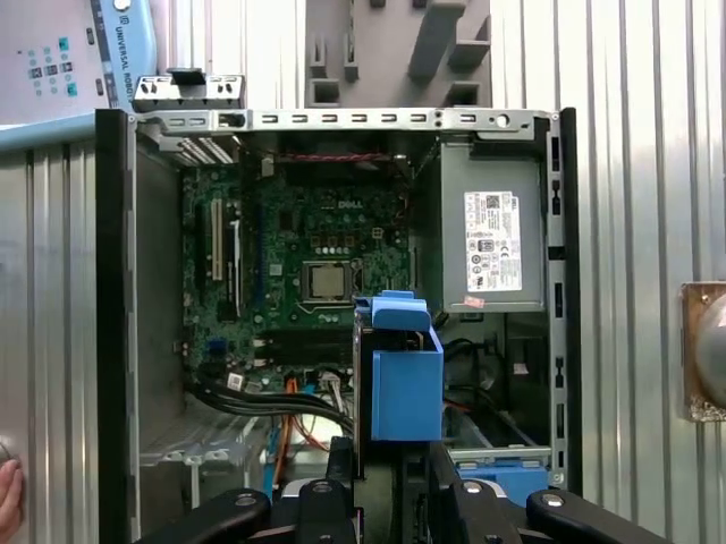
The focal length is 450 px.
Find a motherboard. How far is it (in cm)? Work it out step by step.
Location: (322, 262)
Edge pixels: (184, 278), (408, 278)
Apparent span = 408 − 184 = 224 px
True span ≈ 24.1 cm
Depth = focal length × true span / apparent span = 450 × 24.1 / 224 = 48.4 cm
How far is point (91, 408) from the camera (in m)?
0.492
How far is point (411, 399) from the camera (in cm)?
12.3
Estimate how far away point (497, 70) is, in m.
0.511
